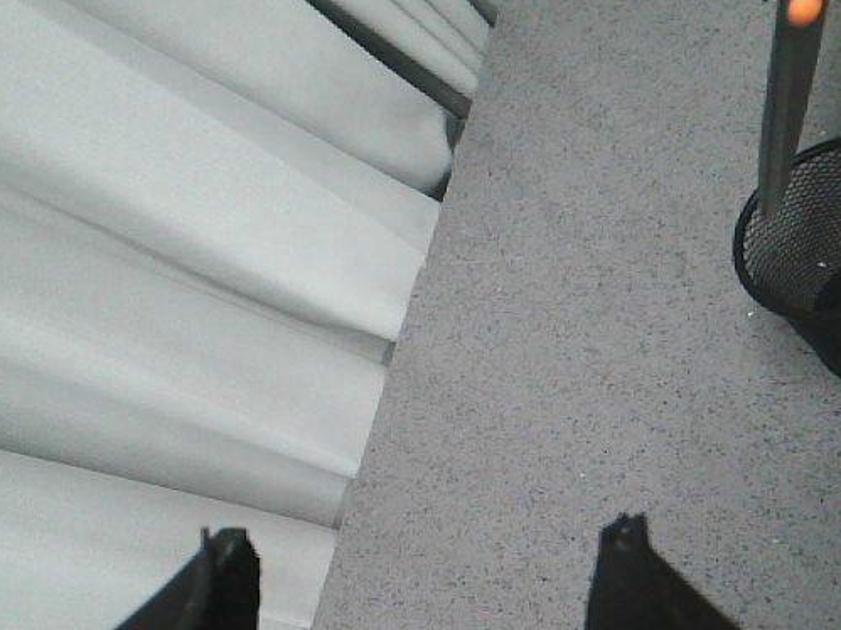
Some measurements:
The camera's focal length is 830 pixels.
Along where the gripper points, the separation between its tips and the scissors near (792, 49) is 0.172 m.
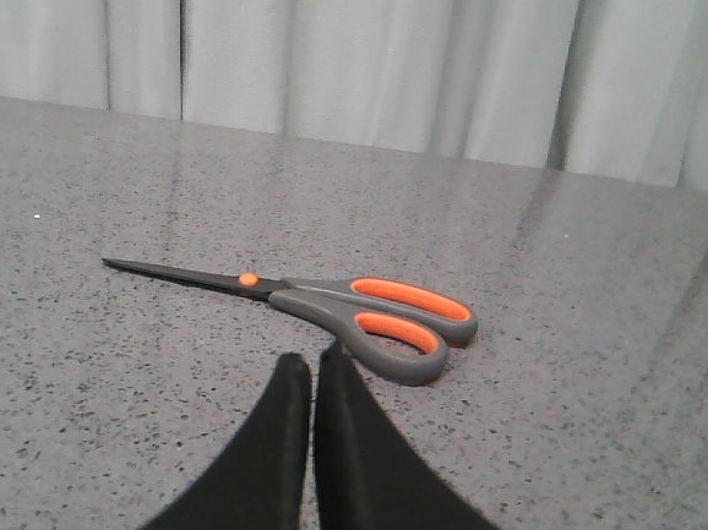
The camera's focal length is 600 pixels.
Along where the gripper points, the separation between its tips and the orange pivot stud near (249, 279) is 0.191 m.
